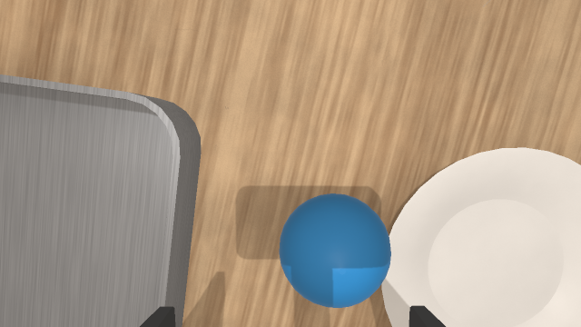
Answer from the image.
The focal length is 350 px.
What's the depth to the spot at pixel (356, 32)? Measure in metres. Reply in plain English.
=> It's about 0.255 m away.
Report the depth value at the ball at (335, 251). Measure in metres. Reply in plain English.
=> It's 0.198 m away.
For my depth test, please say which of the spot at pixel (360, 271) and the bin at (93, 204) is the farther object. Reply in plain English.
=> The bin at (93, 204) is more distant.
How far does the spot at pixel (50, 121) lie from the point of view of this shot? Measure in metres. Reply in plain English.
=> Estimated at 0.258 m.
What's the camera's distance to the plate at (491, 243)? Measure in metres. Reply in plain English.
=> About 0.268 m.
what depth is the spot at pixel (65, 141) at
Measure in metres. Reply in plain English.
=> Maybe 0.259 m.
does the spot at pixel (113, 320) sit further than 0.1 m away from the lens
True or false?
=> True
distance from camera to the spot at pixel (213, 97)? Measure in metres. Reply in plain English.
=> 0.259 m, roughly.
